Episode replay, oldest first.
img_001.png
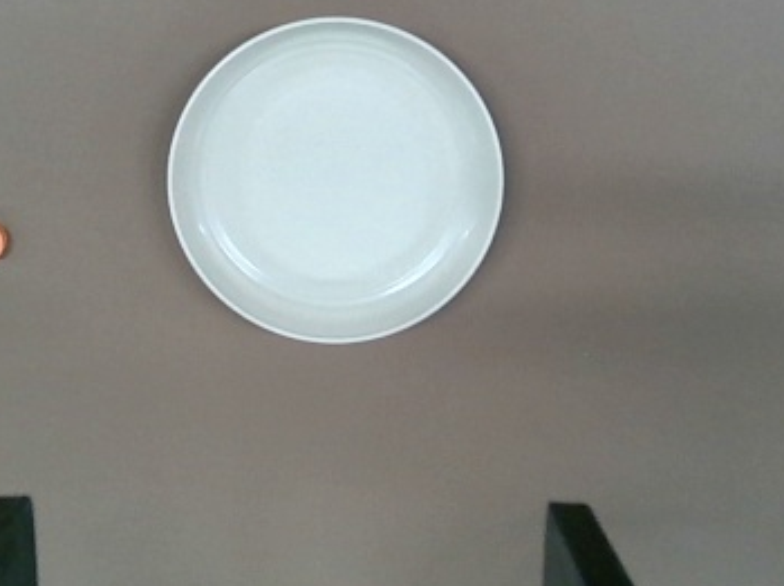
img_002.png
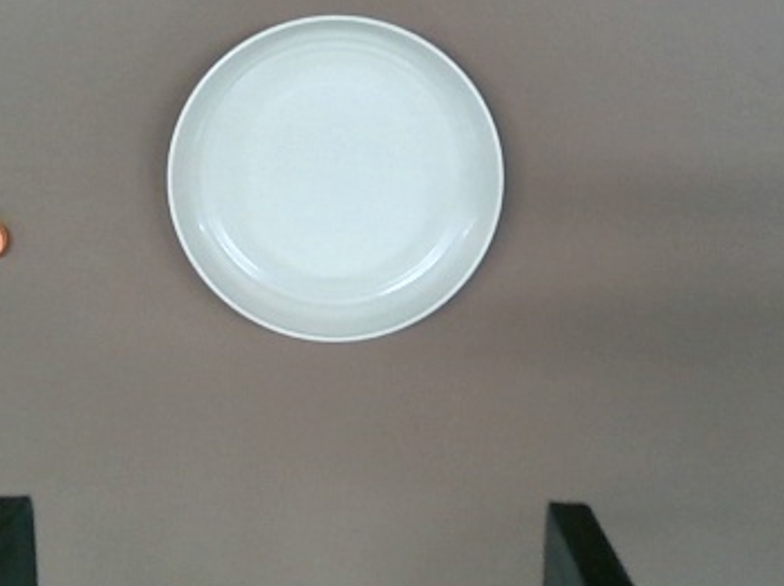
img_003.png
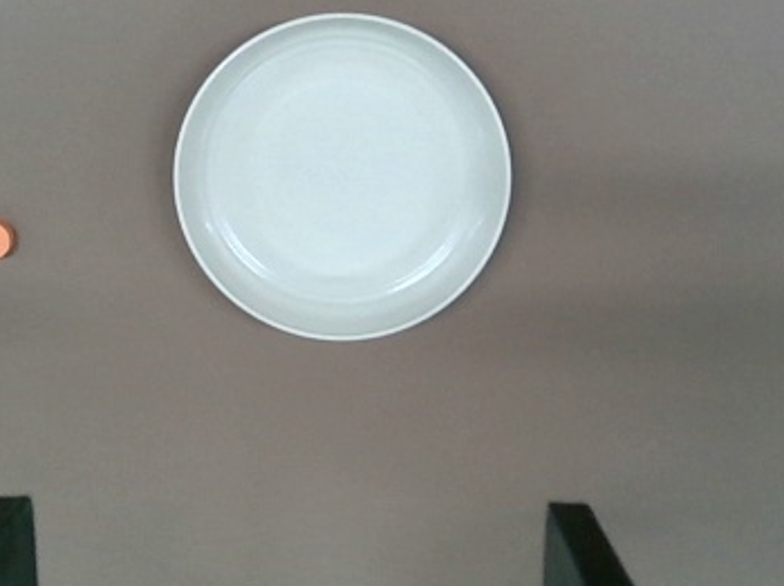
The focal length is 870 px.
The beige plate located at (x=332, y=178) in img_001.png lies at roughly 53.4 cm from the camera.
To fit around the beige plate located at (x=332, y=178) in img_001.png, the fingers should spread 19.8 cm.
